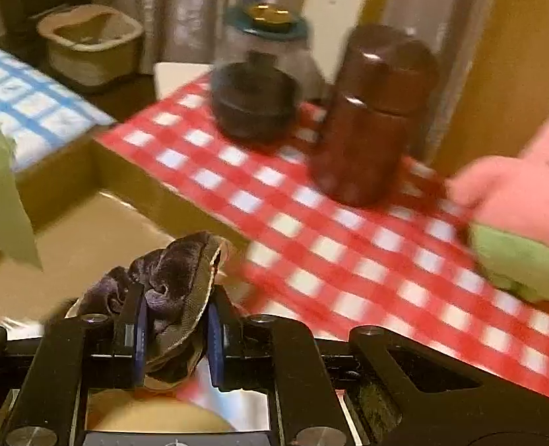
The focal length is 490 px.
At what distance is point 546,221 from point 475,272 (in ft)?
0.371

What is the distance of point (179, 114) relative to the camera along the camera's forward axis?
25.45 inches

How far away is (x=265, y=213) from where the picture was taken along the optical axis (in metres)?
0.558

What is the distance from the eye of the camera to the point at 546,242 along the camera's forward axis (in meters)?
0.465

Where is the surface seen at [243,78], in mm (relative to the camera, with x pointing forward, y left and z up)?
(584, 35, 176)

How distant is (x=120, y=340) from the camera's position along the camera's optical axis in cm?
9.4

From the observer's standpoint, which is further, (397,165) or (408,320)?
(397,165)

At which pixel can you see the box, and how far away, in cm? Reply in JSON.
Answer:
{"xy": [72, 178], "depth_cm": 49.1}

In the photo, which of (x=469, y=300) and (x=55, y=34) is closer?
(x=469, y=300)

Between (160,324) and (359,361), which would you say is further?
(160,324)

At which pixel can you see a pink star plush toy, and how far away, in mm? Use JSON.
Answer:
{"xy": [547, 198], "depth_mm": 463}

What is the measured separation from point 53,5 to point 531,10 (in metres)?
2.088

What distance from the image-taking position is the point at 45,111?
1030 millimetres

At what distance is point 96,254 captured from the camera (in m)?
0.466

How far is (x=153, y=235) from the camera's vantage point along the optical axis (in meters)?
0.499

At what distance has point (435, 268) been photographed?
1.778 ft

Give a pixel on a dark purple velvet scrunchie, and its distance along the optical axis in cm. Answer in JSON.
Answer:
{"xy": [171, 284], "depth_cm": 12.6}

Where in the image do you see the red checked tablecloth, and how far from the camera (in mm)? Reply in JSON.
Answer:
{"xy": [349, 270], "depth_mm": 522}

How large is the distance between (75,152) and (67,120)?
2.016 feet

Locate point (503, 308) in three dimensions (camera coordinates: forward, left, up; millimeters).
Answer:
(515, -263, -99)

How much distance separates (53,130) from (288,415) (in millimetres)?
1060
